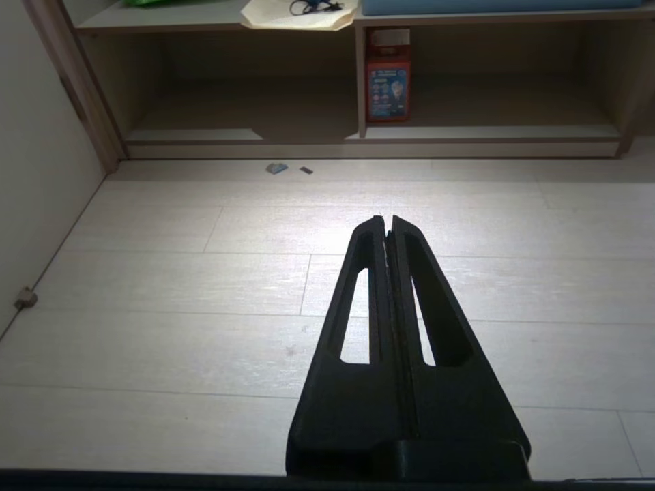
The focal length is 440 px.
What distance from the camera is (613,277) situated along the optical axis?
99.5 centimetres

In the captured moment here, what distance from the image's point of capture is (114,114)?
1.435m

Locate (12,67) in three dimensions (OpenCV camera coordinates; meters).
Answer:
(-0.757, -0.430, 1.097)

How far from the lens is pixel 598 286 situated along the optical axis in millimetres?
978

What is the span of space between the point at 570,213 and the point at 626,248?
0.169m

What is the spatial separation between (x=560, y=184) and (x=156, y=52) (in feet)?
4.888

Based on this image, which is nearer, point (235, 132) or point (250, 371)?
point (250, 371)

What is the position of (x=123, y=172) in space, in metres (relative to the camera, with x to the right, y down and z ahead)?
(-0.661, -0.238, 1.473)

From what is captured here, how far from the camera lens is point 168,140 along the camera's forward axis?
1.468 m

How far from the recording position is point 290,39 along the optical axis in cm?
168.0

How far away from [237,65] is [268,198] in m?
0.752

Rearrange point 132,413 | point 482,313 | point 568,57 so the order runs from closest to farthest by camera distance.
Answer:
point 132,413 < point 482,313 < point 568,57

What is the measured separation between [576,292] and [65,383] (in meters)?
1.114

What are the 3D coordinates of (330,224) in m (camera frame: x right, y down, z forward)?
(0.011, -0.059, 1.211)

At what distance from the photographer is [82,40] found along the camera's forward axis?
128.4cm

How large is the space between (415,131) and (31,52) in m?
1.071

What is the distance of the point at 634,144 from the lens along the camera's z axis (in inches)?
54.57

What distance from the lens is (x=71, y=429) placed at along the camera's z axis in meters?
0.845

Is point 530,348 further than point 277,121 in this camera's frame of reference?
No

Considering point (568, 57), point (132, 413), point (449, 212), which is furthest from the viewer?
point (568, 57)

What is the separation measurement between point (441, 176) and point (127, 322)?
0.940m

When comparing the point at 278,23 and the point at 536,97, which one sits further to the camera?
the point at 536,97

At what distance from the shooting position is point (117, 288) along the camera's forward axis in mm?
1095
